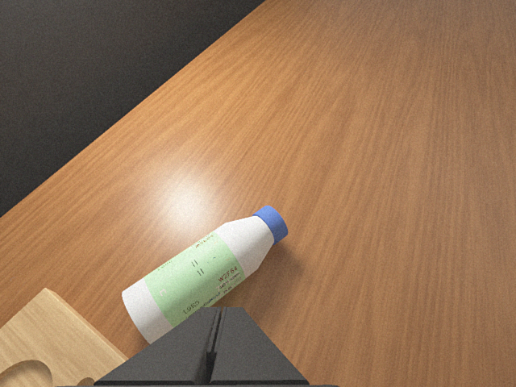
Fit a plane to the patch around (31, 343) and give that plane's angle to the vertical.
90°
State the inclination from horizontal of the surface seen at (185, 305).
51°
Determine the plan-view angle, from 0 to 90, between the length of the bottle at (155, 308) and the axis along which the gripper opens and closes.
39°
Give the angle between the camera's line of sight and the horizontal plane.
54°
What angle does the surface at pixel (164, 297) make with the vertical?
72°
